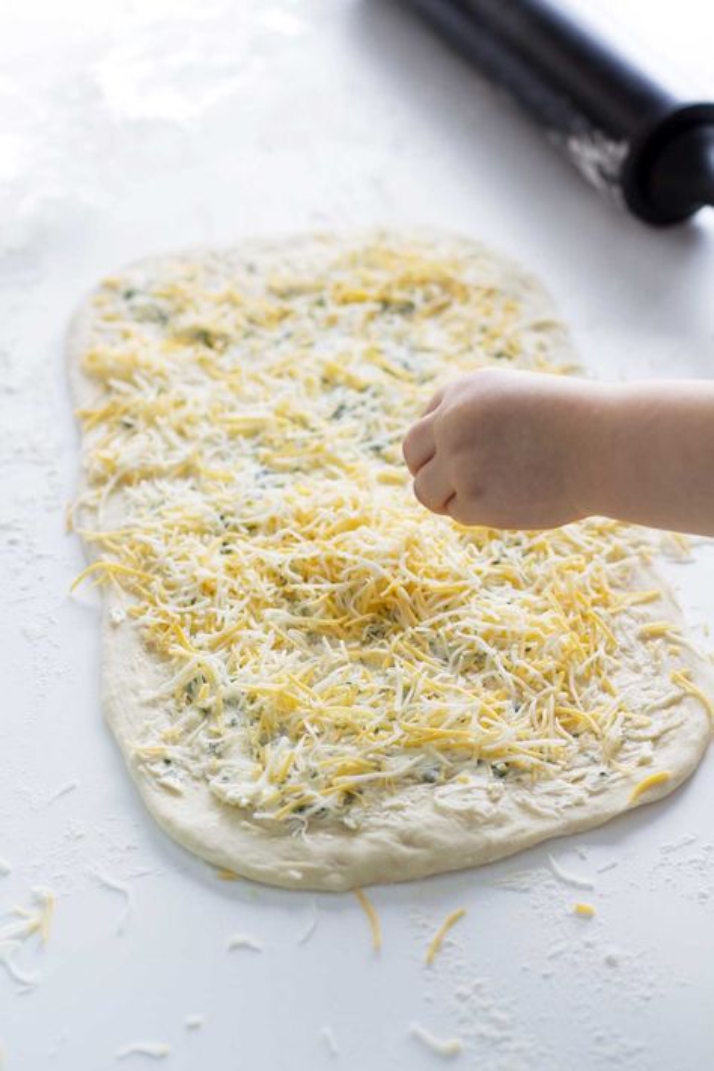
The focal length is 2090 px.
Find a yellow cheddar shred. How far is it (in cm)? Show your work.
Pixel: (371, 918)
Endpoints: (360, 889), (380, 948)
Span in pixels = √((380 - 360)² + (948 - 889)²) = 62 px
True span ≈ 2.0 cm
Depth = focal length · true span / span in pixels = 2090 · 2.0 / 62 = 67.4 cm
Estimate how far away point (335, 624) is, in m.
0.731
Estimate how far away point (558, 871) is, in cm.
68.3
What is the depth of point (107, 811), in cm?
70.6
